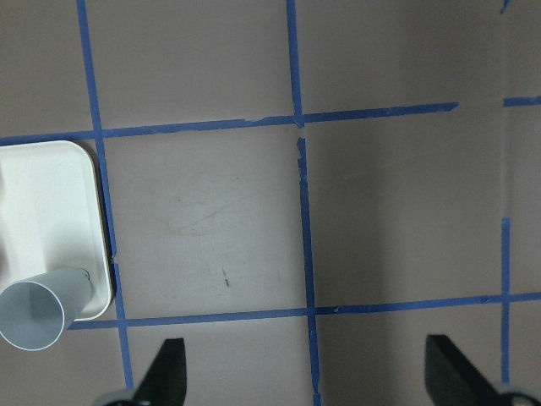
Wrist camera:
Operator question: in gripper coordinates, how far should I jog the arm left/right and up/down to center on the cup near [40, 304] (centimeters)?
29.0 to the left, then 9.5 down

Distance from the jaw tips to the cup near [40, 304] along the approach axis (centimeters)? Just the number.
29.1

